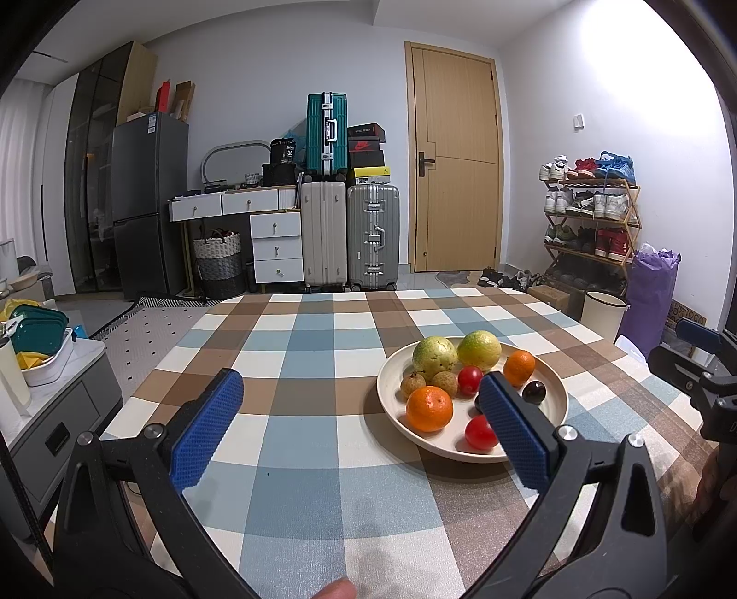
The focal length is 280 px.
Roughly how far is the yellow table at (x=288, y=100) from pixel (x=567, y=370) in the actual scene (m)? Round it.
I don't see a yellow table.
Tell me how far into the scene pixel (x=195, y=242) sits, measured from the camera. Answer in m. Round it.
2.0 meters.
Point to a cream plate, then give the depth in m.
(x=392, y=392), 0.3 meters
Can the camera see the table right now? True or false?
True.
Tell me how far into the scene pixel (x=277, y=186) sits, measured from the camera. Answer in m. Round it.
2.0 meters.
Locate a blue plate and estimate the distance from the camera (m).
There isn't a blue plate in this view.
